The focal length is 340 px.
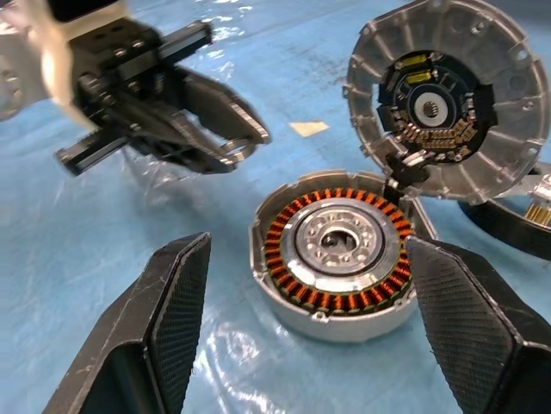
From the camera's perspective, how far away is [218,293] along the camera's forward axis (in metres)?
0.18

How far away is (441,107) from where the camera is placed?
0.14m

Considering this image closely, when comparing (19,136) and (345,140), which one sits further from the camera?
(19,136)

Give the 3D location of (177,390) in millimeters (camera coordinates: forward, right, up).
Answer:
(72, -20, -39)

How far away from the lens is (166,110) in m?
0.16

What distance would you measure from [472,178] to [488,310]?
0.307 ft

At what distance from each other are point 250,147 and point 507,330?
0.12 meters

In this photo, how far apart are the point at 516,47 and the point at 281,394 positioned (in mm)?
152

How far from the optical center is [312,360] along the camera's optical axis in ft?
0.49

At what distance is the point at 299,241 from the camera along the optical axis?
6.62 inches

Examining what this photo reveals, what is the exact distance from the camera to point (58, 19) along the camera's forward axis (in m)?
0.16

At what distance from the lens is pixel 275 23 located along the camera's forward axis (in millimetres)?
433

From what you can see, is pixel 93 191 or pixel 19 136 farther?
pixel 19 136

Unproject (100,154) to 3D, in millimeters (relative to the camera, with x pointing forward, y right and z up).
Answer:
(172, -86, 27)

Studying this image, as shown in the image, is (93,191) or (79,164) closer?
(79,164)

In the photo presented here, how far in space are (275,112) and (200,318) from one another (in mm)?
238

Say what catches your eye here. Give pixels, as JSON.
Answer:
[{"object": "dark ring", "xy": [507, 219]}]

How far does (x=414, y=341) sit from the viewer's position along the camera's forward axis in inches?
5.69
